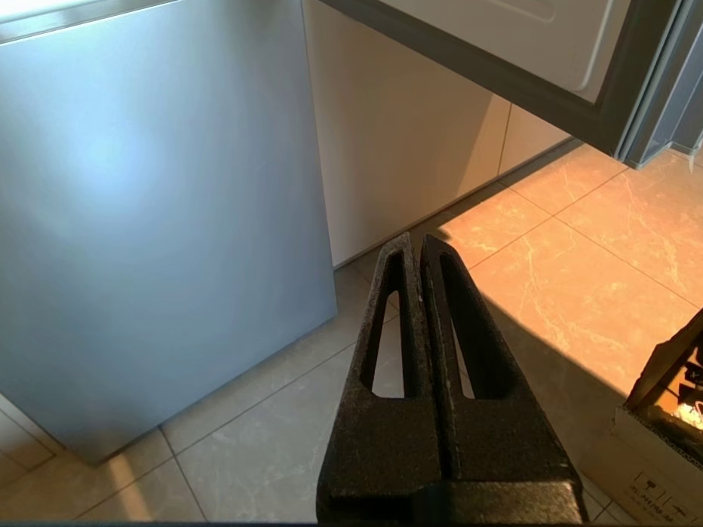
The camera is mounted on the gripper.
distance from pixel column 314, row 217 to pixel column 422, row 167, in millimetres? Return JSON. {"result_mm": 362}
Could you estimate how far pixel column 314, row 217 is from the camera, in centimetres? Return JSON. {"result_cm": 93.8}
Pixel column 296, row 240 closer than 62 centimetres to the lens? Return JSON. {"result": false}
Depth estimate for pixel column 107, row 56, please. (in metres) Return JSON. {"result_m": 0.586}
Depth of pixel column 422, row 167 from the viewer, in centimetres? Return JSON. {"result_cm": 116.8}
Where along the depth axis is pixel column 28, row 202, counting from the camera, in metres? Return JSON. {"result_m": 0.629}
